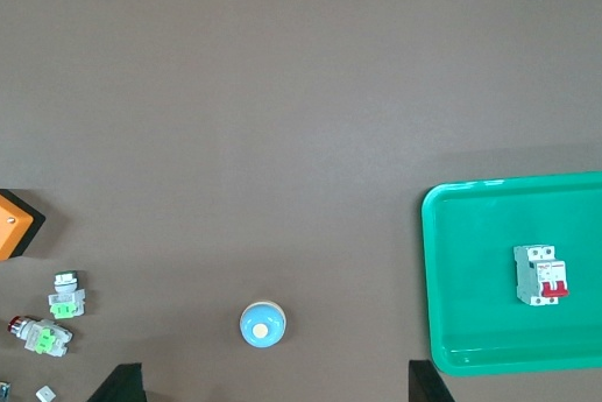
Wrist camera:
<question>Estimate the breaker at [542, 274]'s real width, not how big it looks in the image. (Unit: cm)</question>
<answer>It measures about 6.3 centimeters.</answer>
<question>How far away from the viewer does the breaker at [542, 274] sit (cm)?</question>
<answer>Its depth is about 56.5 centimeters.</answer>
